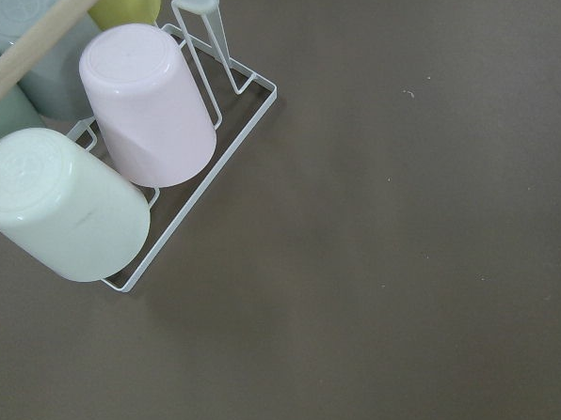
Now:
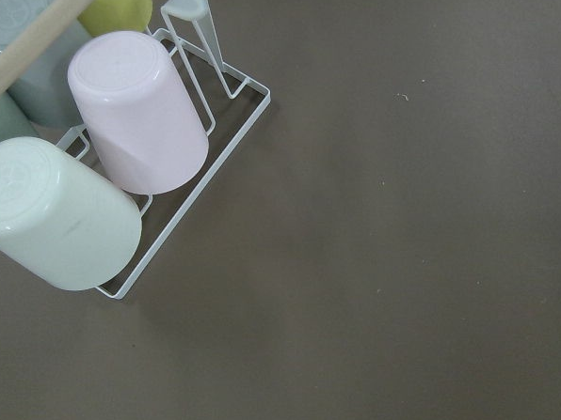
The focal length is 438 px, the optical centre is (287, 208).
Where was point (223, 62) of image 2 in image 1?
[230, 58]
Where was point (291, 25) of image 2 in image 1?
[298, 21]
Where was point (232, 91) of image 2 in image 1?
[238, 87]
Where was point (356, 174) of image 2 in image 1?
[361, 170]
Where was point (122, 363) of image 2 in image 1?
[128, 355]
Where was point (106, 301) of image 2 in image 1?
[113, 293]
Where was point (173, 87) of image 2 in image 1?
[183, 81]
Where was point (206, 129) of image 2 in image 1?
[214, 123]
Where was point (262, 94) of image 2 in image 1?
[268, 90]
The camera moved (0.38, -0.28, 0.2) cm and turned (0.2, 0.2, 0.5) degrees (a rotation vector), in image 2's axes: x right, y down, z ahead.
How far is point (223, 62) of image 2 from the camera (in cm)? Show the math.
Same point in image 1: (230, 58)
Lens distortion: small
Without the rotation = (230, 58) rotated by (-0.2, -0.2, -0.5) degrees = (227, 60)
Shift in x = 227 - 223 = 4 px, too small to triangulate
Depth ≈ 41.2 cm
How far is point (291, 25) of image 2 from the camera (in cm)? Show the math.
Same point in image 1: (298, 21)
Lens distortion: small
Without the rotation = (298, 21) rotated by (-0.2, -0.2, -0.5) degrees = (295, 23)
Shift in x = 295 - 291 = 4 px, too small to triangulate
Depth ≈ 43.7 cm
